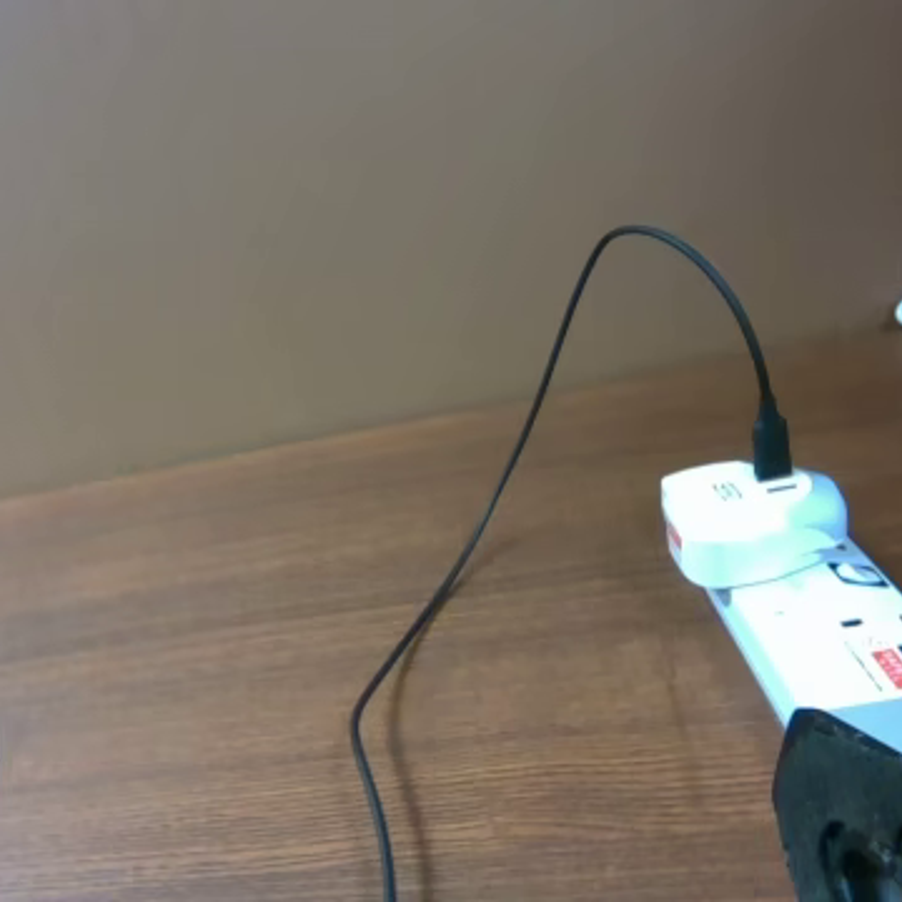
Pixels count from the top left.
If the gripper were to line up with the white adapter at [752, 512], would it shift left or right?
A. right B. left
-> A.
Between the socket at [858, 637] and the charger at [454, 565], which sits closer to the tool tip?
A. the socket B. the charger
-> A.
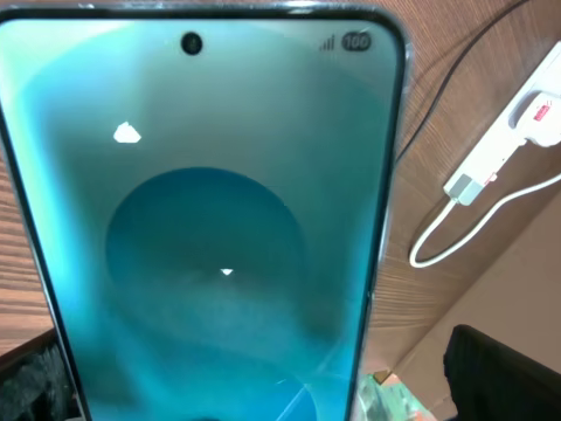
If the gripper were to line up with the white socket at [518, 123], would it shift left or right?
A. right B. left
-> A.
